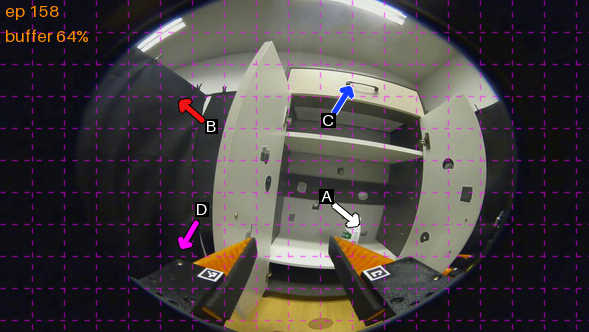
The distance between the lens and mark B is 640 millimeters.
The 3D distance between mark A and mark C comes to 481 millimeters.
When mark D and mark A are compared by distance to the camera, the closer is mark A.
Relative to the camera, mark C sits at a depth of 393 millimeters.
